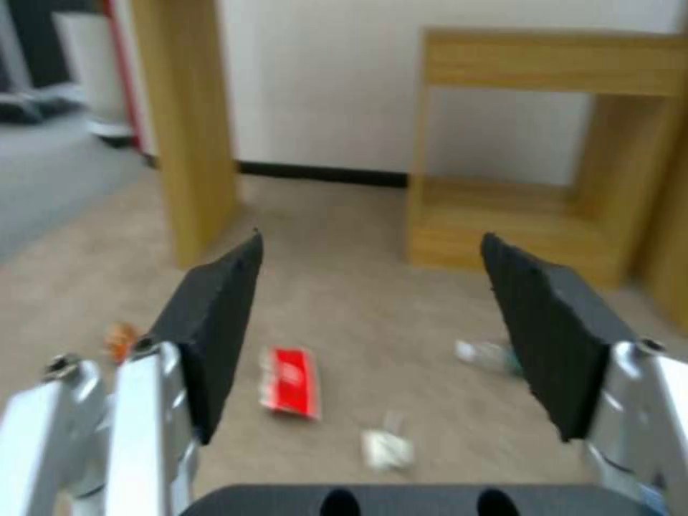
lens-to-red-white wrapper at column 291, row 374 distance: 69.0cm
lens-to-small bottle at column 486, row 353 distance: 73.3cm
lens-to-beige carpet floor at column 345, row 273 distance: 100.8cm
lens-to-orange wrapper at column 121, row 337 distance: 75.3cm
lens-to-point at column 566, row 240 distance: 96.1cm
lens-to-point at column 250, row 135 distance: 149.2cm
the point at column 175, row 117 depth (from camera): 91.7cm
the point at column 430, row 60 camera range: 83.6cm
